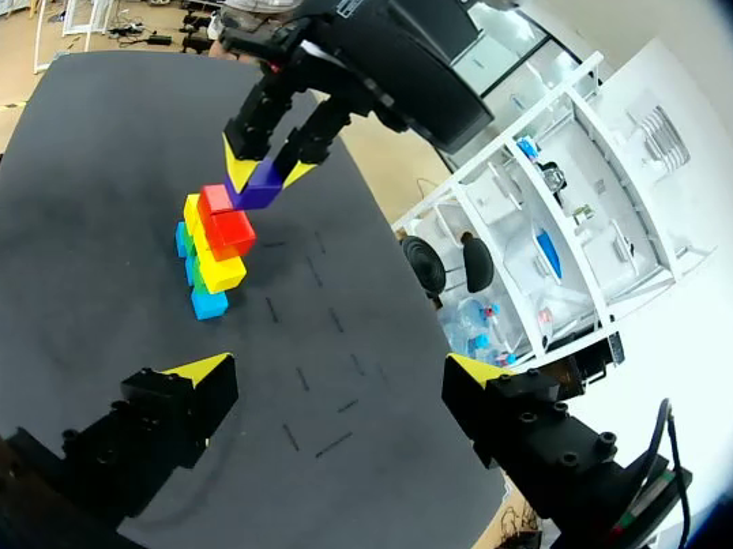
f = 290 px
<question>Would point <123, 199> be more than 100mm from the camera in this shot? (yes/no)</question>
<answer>Yes</answer>
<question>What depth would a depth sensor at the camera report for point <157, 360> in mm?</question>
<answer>Approximately 220mm</answer>
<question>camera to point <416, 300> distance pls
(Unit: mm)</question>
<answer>Approximately 513mm</answer>
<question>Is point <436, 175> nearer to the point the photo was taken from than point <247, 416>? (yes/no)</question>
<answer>No</answer>
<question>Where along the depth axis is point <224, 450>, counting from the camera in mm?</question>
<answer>Approximately 222mm</answer>
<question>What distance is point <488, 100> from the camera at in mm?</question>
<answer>Approximately 2459mm</answer>
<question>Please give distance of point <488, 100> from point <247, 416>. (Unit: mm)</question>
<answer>Approximately 3295mm</answer>
